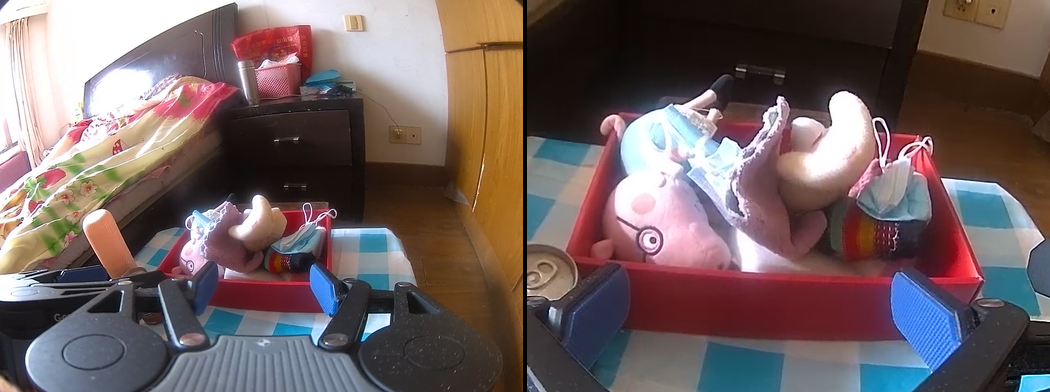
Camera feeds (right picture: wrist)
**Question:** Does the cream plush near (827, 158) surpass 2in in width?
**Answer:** Yep

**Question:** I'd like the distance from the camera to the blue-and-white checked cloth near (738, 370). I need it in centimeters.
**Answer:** I'd say 33.4cm.

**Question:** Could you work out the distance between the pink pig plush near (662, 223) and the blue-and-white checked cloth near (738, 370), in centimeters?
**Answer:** roughly 11.6cm

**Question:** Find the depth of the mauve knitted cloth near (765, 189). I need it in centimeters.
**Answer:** The mauve knitted cloth near (765, 189) sits about 33.7cm away.

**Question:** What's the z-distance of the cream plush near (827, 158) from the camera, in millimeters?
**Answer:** 332mm.

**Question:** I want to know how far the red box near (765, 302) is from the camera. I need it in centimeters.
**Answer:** Somewhere near 33.0cm.

